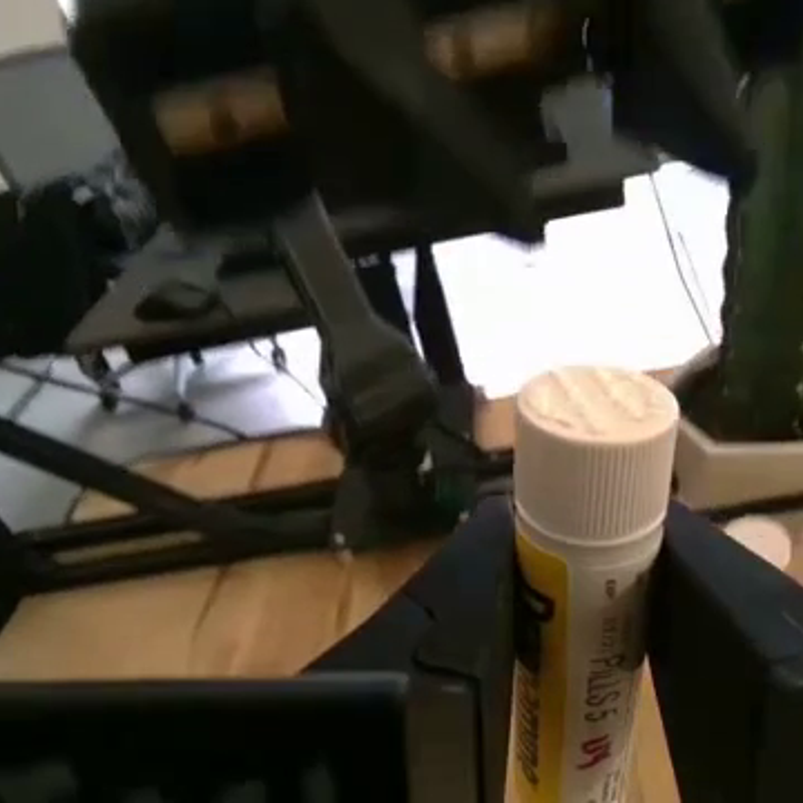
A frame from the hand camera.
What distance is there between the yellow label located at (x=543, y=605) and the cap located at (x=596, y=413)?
I get 0.025 metres.
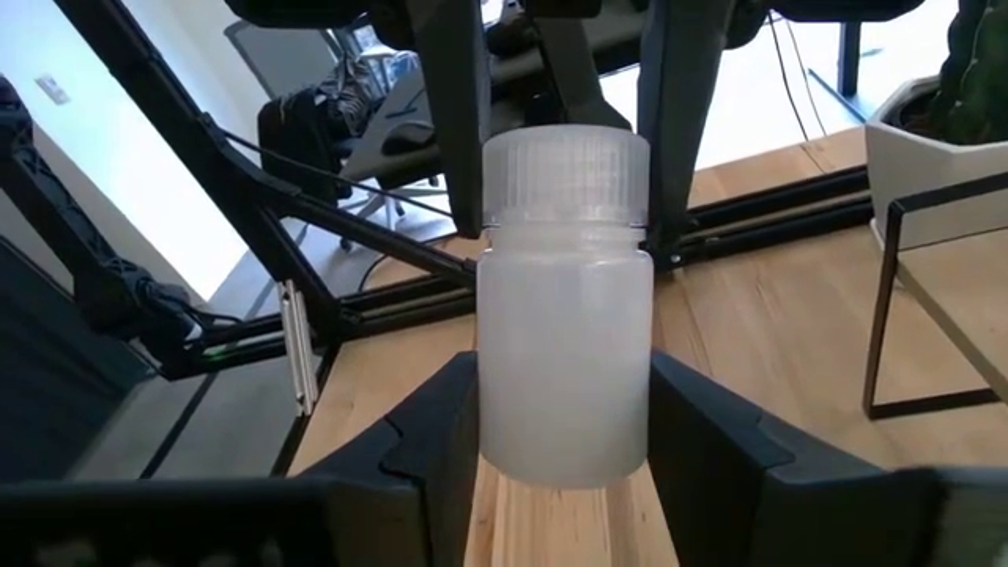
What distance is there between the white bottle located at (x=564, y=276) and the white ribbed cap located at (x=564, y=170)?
I get 0.018 metres.
